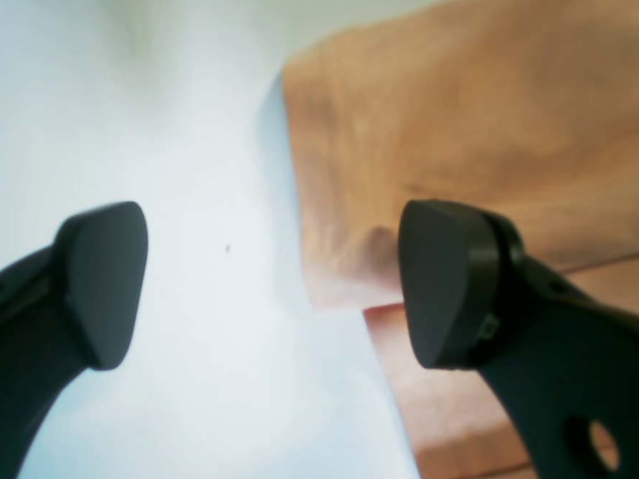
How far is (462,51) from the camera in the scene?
13.6 centimetres

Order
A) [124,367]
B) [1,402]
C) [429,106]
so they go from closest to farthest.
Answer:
[1,402], [429,106], [124,367]

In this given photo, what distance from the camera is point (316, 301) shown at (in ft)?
0.482

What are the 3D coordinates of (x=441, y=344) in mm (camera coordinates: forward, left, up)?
(80, -24, -21)

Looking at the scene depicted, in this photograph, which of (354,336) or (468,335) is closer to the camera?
(468,335)

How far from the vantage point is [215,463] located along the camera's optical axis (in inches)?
6.26

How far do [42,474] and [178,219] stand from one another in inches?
5.98

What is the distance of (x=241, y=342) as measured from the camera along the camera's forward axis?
156mm

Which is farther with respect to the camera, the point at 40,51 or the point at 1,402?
the point at 40,51

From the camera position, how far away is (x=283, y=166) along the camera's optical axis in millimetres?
151

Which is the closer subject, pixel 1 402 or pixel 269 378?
pixel 1 402

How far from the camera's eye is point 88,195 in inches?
6.72

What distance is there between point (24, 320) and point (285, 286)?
9.7 cm

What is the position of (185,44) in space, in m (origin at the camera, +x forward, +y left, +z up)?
(0.158, 0.055, 0.080)

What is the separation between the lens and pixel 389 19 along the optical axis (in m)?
0.142

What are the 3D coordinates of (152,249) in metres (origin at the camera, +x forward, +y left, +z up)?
(0.164, 0.072, -0.004)

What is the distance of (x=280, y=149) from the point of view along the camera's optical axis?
0.495 feet

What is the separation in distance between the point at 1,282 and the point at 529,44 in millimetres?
159

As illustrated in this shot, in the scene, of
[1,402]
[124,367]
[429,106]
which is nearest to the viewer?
[1,402]

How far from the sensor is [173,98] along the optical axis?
0.525 ft

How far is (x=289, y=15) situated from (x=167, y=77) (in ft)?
0.183

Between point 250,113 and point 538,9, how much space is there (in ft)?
0.334
